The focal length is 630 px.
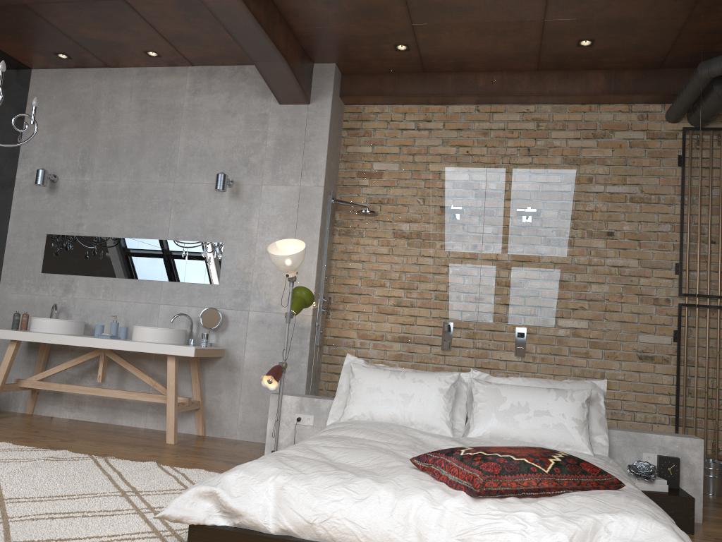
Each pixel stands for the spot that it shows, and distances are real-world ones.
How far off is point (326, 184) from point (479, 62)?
1457mm

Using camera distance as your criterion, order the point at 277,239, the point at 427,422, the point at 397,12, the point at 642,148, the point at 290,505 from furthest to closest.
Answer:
the point at 277,239, the point at 397,12, the point at 642,148, the point at 427,422, the point at 290,505

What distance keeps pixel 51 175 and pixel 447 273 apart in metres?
3.99

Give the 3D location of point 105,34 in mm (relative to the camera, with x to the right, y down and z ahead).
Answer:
(-2214, -2043, 5417)

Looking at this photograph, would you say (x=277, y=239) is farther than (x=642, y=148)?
Yes

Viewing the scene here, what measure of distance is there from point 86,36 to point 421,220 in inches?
135

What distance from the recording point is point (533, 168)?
4467 mm

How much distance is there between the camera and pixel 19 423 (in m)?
5.24

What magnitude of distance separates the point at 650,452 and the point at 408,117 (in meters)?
2.82

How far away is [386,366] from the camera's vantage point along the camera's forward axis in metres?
4.30

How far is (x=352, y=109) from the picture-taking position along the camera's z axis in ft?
15.8

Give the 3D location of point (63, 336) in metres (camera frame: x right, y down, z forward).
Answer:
(-2.47, 0.54, 5.19)

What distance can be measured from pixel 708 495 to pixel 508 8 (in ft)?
12.7

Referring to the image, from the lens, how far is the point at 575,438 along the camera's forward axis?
11.7 ft

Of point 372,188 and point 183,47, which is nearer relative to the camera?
point 372,188

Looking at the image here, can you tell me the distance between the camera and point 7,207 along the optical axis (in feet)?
20.0

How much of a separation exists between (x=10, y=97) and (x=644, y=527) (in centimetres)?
641

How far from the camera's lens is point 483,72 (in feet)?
15.2

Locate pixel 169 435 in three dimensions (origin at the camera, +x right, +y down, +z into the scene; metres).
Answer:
(-1.50, 1.29, 4.91)

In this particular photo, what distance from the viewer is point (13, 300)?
600 centimetres

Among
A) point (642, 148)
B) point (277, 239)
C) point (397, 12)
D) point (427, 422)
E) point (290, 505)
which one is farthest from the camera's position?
point (277, 239)

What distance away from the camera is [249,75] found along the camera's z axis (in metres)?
5.76

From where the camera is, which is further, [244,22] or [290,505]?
[244,22]
